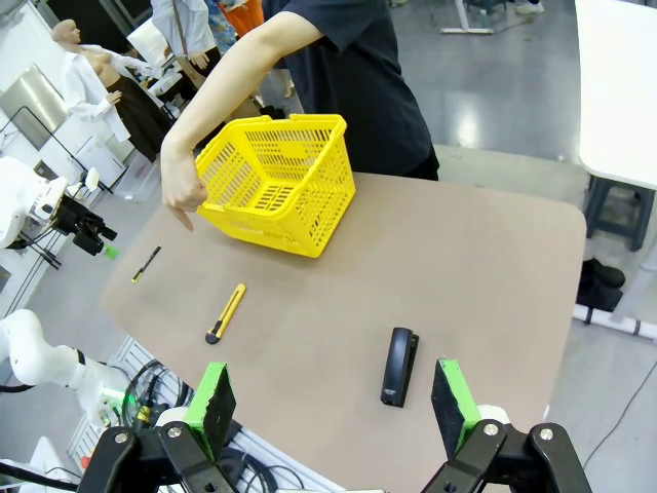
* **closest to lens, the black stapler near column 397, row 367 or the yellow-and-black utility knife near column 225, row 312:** black stapler
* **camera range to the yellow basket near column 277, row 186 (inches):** 36.7
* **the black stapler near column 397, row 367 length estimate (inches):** 4.5
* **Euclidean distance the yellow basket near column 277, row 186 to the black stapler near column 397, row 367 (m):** 0.581
